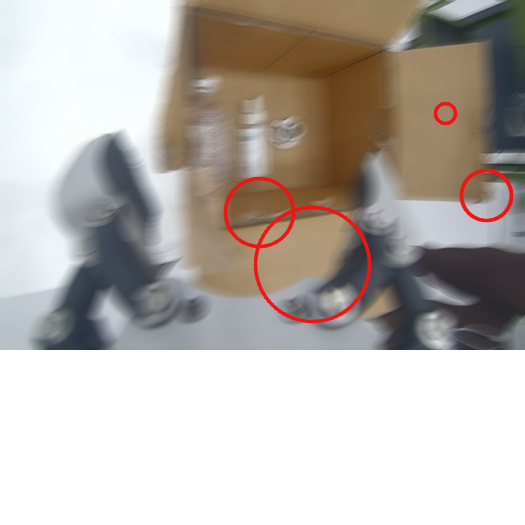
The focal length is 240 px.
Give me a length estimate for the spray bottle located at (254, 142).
It comes to about 141 mm.
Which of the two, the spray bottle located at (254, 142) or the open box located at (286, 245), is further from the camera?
Probably the spray bottle.
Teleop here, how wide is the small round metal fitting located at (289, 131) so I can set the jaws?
About 53 mm.
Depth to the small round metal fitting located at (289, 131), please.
I'd say 459 mm.
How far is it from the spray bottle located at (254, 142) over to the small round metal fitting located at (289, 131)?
The distance is about 90 mm.
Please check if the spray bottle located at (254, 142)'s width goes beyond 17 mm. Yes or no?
Yes.
